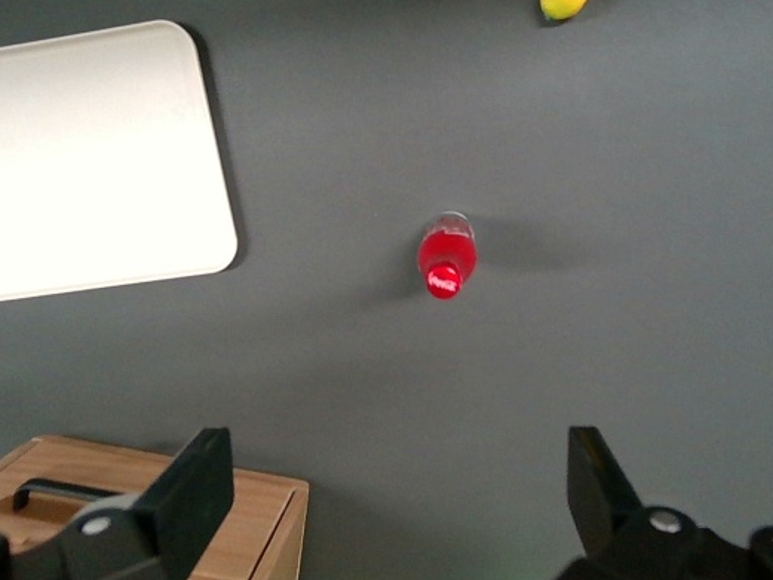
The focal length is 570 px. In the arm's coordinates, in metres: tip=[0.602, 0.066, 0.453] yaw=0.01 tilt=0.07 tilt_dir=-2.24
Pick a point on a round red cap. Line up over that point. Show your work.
Round red cap: pixel (444, 281)
Spot straight below the gripper: (440, 222)
Error right in the image ≈ 0.007 m
Error up in the image ≈ -0.027 m
Image right, in the arm's axes = (cos(yaw), sin(yaw)) = (cos(0.01), sin(0.01)) = (1.000, 0.010)
Image up, in the arm's axes = (-sin(yaw), cos(yaw)) = (-0.010, 1.000)
Move = error right × image right + error up × image up = 0.007 × (1.000, 0.010) + (-0.027) × (-0.010, 1.000) = (0.007, -0.027) m
Goal = tip + move = (0.602, 0.066) + (0.007, -0.027) = (0.609, 0.039) m
Distance to move = √(0.007² + (-0.027)²) = 0.028 m
Lined up to begin with (within 0.02 m)? 0.028 ≥ 0.02, so no
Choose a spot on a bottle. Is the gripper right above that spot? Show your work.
Bottle: pixel (447, 248)
Spot straight below the gripper: (440, 222)
Error right in the image ≈ 0.008 m
Error up in the image ≈ -0.013 m
Image right, in the arm's axes = (cos(yaw), sin(yaw)) = (cos(0.01), sin(0.01)) = (1.000, 0.010)
Image up, in the arm's axes = (-sin(yaw), cos(yaw)) = (-0.010, 1.000)
Move = error right × image right + error up × image up = 0.008 × (1.000, 0.010) + (-0.013) × (-0.010, 1.000) = (0.008, -0.013) m
Goal = tip + move = (0.602, 0.066) + (0.008, -0.013) = (0.610, 0.053) m
Distance to move = √(0.008² + (-0.013)²) = 0.015 m
Lined up (within 0.02 m)? 0.015 < 0.02, so yes
